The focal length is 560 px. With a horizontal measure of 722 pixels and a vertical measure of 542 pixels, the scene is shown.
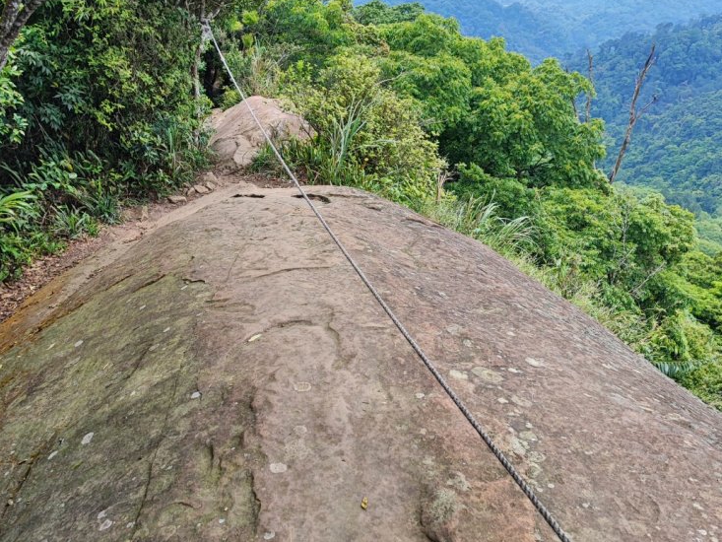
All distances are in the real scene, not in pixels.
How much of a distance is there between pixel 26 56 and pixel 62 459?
4.54 metres

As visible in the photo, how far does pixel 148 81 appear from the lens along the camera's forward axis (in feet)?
20.4

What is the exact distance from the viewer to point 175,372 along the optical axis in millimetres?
2632

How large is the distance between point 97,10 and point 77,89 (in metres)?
0.84

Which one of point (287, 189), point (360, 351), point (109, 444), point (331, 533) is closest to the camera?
point (331, 533)

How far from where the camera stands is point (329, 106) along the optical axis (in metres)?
7.49

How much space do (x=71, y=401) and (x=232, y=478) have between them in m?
1.15

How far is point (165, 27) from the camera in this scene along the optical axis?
6.47m

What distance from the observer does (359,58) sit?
8062 mm

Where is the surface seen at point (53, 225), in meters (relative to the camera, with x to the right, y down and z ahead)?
(-3.16, -0.47, 5.61)

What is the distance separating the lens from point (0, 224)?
16.7 ft

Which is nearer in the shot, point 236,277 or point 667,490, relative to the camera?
point 667,490

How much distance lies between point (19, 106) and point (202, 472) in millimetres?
5018

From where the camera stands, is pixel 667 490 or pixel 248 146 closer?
pixel 667 490

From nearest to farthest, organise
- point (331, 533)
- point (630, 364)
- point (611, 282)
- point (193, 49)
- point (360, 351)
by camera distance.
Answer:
point (331, 533) → point (360, 351) → point (630, 364) → point (193, 49) → point (611, 282)

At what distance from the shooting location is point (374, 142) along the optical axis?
7.03 metres

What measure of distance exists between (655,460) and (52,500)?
234cm

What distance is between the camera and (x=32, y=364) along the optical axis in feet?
10.5

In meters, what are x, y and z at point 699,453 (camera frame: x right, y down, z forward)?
(1.41, 0.75, 2.40)

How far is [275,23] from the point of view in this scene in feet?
55.0

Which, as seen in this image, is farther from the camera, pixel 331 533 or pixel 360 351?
pixel 360 351

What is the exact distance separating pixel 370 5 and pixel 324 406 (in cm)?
3283

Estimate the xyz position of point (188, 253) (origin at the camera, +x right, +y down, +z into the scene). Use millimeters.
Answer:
(-1233, -127, 3940)
